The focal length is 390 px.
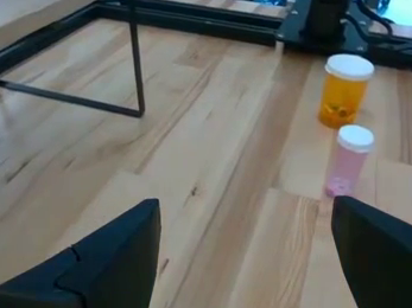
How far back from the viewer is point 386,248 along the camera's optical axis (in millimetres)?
78

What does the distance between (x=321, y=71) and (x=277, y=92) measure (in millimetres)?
91

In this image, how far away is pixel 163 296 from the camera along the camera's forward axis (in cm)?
25.1

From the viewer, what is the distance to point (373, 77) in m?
0.501

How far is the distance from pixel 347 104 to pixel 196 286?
0.803 ft

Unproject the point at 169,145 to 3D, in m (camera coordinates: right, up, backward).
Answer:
(-0.036, 0.009, -0.377)

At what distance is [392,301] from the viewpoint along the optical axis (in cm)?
7.7

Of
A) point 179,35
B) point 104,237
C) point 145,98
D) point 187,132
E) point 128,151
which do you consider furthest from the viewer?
point 179,35

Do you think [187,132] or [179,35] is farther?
[179,35]

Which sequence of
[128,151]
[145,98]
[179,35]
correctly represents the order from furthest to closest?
[179,35] > [145,98] > [128,151]

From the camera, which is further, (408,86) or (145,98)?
(408,86)

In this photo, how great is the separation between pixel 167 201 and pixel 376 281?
0.806 feet

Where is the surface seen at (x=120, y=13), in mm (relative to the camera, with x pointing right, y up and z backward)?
(-141, 232, -629)

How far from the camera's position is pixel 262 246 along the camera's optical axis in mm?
285

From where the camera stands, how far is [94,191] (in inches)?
12.76

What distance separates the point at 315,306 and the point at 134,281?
200 mm

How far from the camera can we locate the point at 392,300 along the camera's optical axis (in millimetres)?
77

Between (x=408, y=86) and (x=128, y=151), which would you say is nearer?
(x=128, y=151)

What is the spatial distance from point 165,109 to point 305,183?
0.176m

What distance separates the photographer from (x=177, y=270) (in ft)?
0.875

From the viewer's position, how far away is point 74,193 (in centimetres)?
32.1

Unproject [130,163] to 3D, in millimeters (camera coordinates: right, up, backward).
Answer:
(-70, -8, -354)

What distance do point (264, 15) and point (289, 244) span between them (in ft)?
1.441
